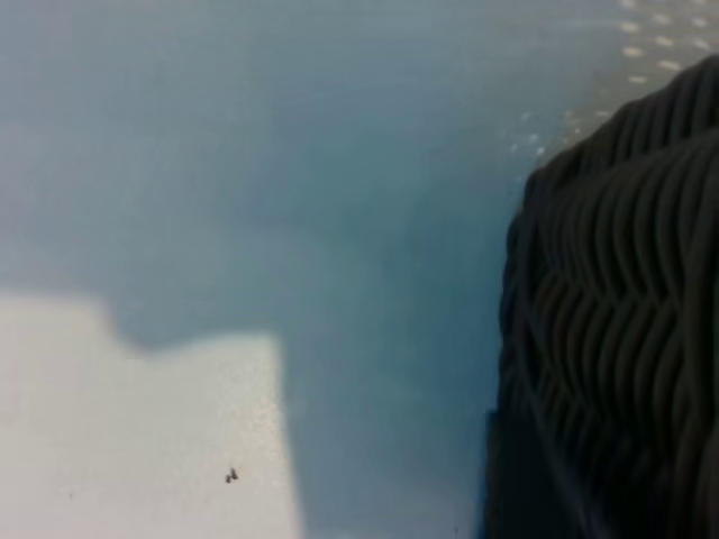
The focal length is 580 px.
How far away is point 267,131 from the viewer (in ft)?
0.355

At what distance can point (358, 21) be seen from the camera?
10.9cm

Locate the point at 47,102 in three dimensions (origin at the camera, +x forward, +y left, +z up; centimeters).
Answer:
(9.7, 5.3, 2.5)

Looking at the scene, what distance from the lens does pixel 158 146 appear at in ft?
0.338

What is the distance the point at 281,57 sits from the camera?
0.348 ft

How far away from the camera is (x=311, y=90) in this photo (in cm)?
10.9

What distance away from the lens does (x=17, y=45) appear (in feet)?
0.309

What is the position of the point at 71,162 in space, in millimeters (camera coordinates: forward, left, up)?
(99, 50, 16)

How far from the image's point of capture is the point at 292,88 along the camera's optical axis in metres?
0.108

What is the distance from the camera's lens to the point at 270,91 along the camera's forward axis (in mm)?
107

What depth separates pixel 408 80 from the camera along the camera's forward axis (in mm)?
115
